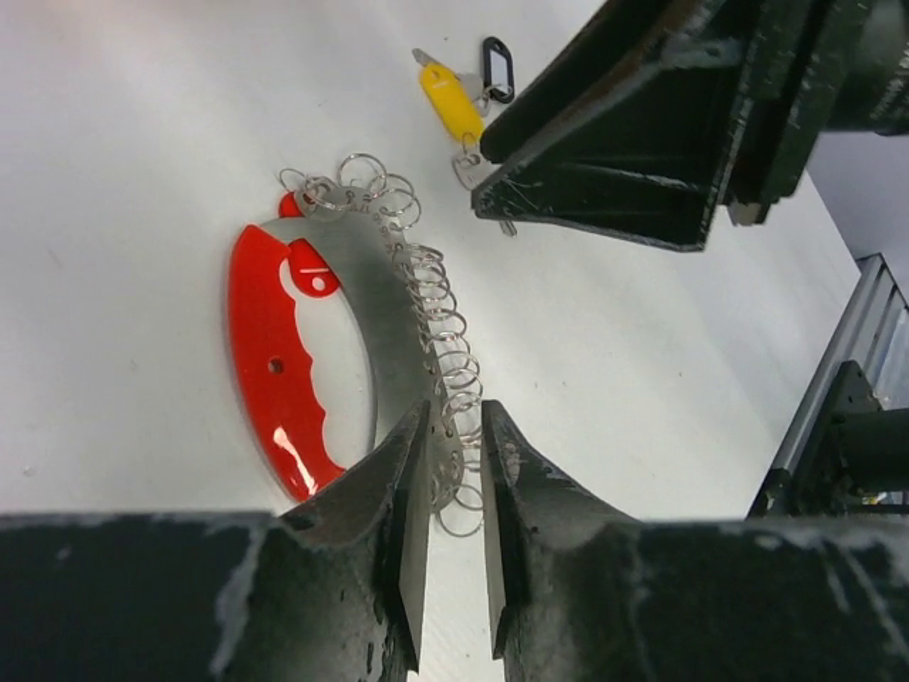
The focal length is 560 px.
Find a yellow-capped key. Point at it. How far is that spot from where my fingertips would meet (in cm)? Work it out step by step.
Where the fingertips would meet: at (454, 411), depth ≈ 14.9 cm
Yellow-capped key: at (443, 88), depth ≈ 30.4 cm
Forward = object depth − fingertip depth = 30.4 − 14.9 = 15.5 cm
Right of the fingertips ≈ -0.8 cm
Down from the fingertips ≈ -15.7 cm
Total distance = √(forward² + right² + down²) = √(15.5² + (-0.8)² + (-15.7)²) = 22.1 cm
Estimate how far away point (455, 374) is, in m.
0.266
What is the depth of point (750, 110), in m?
0.158
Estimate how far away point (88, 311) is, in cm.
18.8
